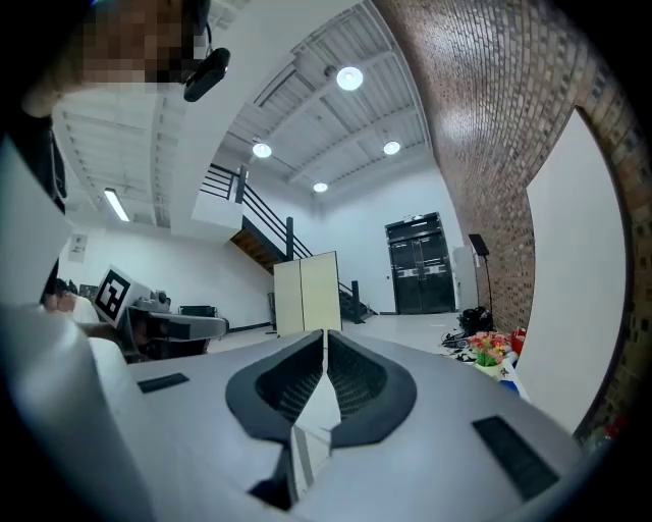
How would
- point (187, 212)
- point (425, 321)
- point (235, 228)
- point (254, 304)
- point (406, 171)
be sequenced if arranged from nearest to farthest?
point (187, 212) → point (235, 228) → point (425, 321) → point (254, 304) → point (406, 171)

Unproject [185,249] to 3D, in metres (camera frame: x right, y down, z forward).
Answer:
(-3.550, -0.205, 3.091)

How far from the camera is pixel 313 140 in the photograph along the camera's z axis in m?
4.530

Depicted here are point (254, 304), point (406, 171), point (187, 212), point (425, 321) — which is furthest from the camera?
point (406, 171)

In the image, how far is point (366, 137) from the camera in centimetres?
449.5

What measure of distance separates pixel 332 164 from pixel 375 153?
5.865ft

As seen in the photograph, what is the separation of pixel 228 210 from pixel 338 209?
15.982 feet

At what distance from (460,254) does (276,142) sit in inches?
259.03

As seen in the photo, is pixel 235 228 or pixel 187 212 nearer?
pixel 187 212

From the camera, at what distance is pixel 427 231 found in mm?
4615

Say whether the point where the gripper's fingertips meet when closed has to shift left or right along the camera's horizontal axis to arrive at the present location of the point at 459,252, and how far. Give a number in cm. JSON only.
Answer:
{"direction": "right", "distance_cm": 347.7}

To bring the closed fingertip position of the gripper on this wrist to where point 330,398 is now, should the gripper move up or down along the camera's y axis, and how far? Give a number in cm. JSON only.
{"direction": "down", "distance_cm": 146.0}

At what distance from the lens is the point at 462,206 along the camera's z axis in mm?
3072

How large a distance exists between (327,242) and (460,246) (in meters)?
5.139

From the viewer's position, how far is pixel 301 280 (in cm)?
315.7

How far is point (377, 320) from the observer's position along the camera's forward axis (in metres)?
4.449

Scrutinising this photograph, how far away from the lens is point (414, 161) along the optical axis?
15.942 ft

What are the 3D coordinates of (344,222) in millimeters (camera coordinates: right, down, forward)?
(808, -1499, 6518)

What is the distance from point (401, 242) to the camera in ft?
16.870

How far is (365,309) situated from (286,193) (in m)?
5.491

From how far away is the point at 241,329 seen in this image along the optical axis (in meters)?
3.799

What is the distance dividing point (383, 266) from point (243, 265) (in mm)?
4690

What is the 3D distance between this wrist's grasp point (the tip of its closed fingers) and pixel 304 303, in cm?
309.9

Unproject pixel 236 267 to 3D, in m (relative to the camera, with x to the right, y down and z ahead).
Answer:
(-2.618, 0.301, 4.131)

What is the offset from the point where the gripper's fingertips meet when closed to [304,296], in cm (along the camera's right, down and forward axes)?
(-44.4, 74.1, 295.8)

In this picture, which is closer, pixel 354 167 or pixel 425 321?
pixel 425 321

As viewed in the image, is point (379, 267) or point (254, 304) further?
point (379, 267)
